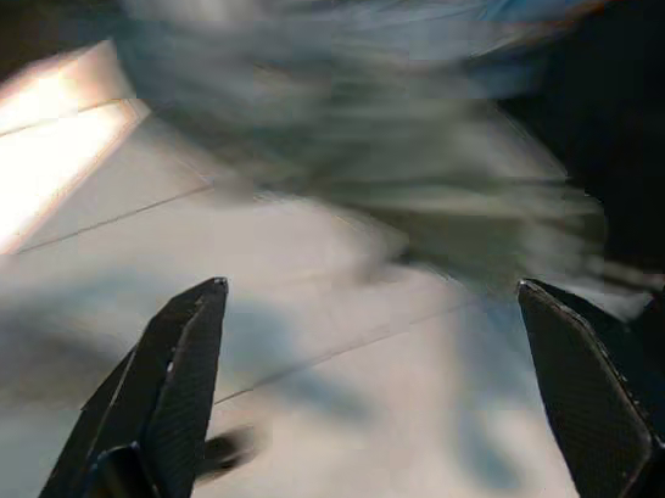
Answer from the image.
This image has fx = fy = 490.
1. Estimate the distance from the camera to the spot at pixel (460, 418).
32.5 in
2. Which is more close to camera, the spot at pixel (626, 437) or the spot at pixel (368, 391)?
The spot at pixel (626, 437)
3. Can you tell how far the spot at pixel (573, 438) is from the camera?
3.6 in
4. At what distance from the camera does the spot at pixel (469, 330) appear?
35.1 in
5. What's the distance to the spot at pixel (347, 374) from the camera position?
34.3 in
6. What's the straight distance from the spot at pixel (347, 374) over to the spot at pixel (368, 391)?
1.8 in
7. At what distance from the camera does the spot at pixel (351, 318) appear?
36.3 in
